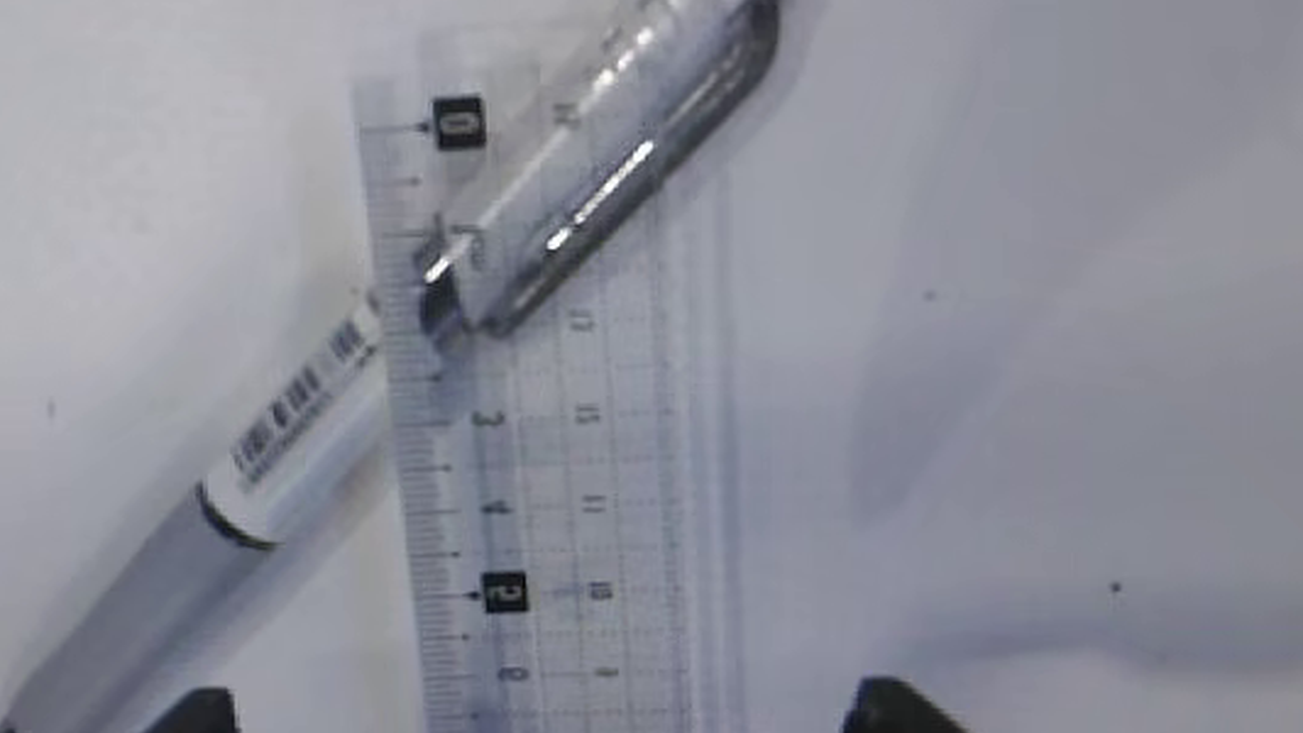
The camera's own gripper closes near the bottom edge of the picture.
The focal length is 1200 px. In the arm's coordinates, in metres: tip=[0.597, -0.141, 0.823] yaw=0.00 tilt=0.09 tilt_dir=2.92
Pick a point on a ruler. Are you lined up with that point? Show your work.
Ruler: pixel (536, 433)
Where the gripper would land: (544, 625)
Error right in the picture ≈ -0.001 m
Error up in the picture ≈ 0.023 m
Picture right, in the arm's axes = (cos(yaw), sin(yaw)) = (cos(0.00), sin(0.00)) = (1.000, 0.000)
Picture up, in the arm's axes = (-sin(yaw), cos(yaw)) = (0.000, 1.000)
Move = error right × picture right + error up × picture up = -0.001 × (1.000, 0.000) + 0.023 × (0.000, 1.000) = (-0.001, 0.023) m
New position = tip + move = (0.597, -0.141) + (-0.001, 0.023) = (0.596, -0.118) m
Distance to move = √((-0.001)² + 0.023²) = 0.023 m
Lined up (within 0.02 m)? 0.023 ≥ 0.02, so no
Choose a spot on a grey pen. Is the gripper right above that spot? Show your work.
Grey pen: pixel (690, 42)
Where the gripper would land: (544, 625)
Error right in the picture ≈ 0.014 m
Error up in the picture ≈ 0.063 m
Picture right, in the arm's axes = (cos(yaw), sin(yaw)) = (cos(0.00), sin(0.00)) = (1.000, 0.000)
Picture up, in the arm's axes = (-sin(yaw), cos(yaw)) = (0.000, 1.000)
Move = error right × picture right + error up × picture up = 0.014 × (1.000, 0.000) + 0.063 × (0.000, 1.000) = (0.014, 0.063) m
New position = tip + move = (0.597, -0.141) + (0.014, 0.063) = (0.611, -0.078) m
Distance to move = √(0.014² + 0.063²) = 0.065 m
Lined up (within 0.02 m)? 0.065 ≥ 0.02, so no
